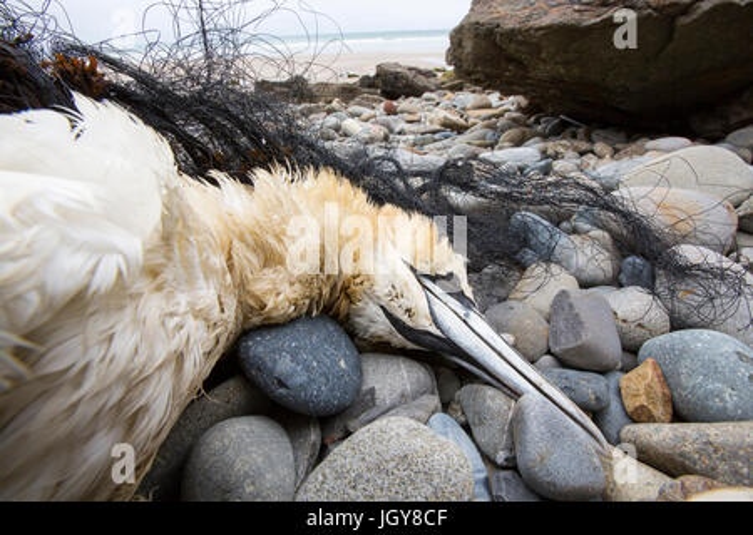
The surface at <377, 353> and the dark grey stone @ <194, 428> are 13cm apart.
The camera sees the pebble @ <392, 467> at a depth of 26cm.
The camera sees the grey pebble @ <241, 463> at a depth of 27cm.
